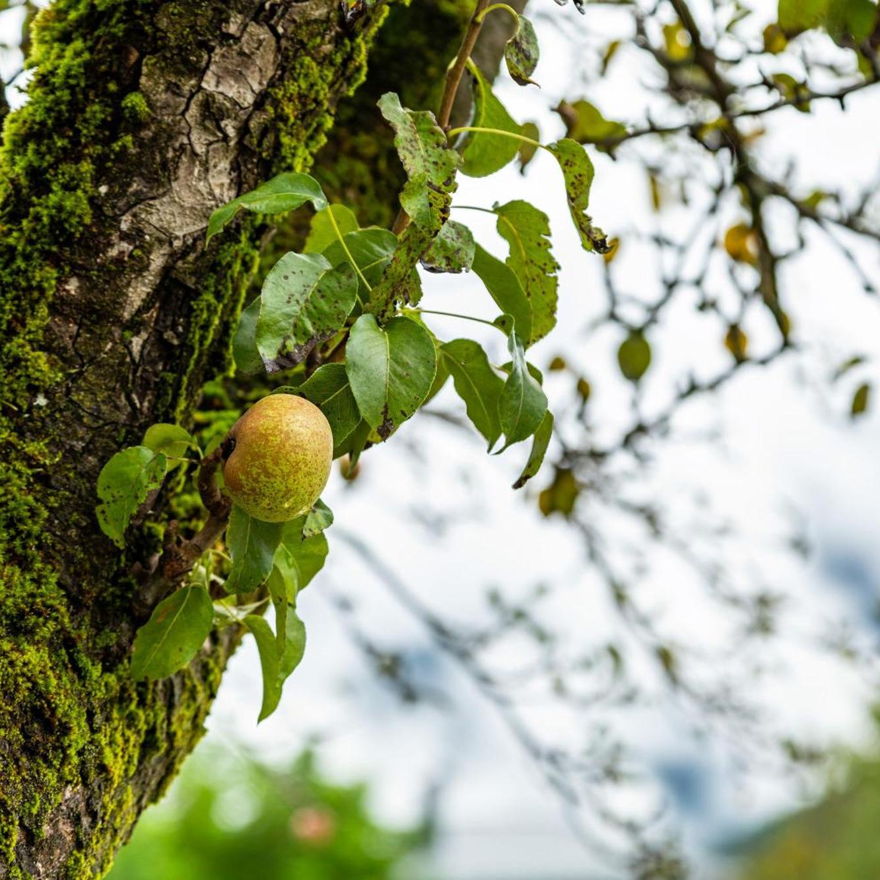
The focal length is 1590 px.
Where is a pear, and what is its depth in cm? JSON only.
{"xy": [278, 457], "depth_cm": 61.5}
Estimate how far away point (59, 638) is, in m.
0.67
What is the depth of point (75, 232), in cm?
69.3
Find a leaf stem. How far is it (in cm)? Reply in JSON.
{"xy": [498, 133], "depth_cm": 71.6}
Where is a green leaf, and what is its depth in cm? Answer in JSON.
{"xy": [531, 263], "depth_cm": 70.4}
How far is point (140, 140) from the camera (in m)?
0.70
